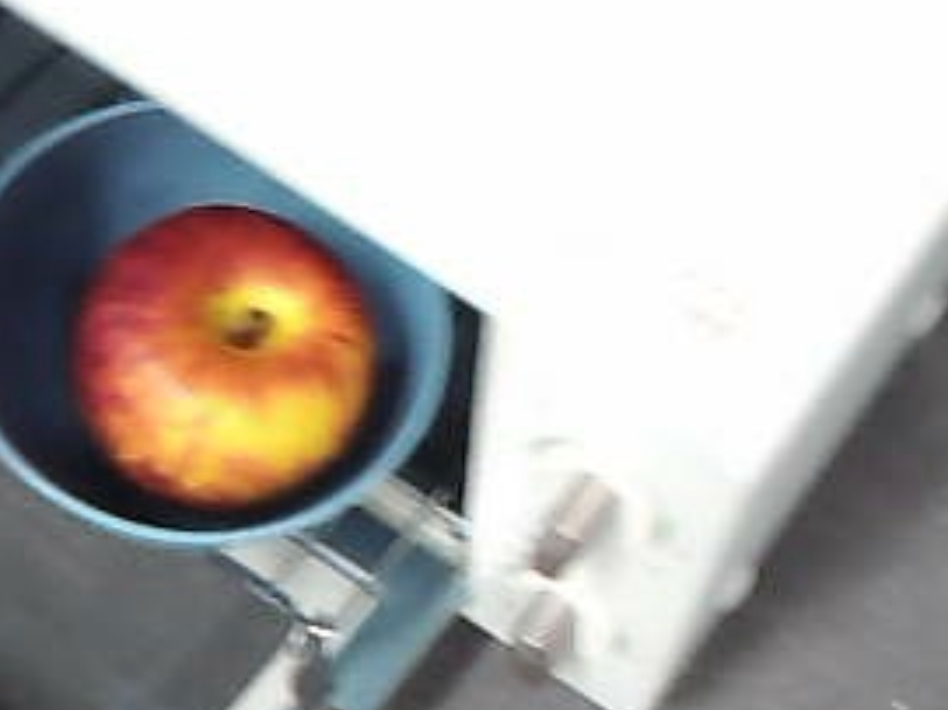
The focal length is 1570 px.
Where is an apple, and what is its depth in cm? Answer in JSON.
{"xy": [222, 337], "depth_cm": 37.5}
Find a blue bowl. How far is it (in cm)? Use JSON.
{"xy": [106, 173], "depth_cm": 40.8}
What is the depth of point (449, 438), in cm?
47.6
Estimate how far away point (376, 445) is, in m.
0.40
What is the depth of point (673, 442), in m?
0.32
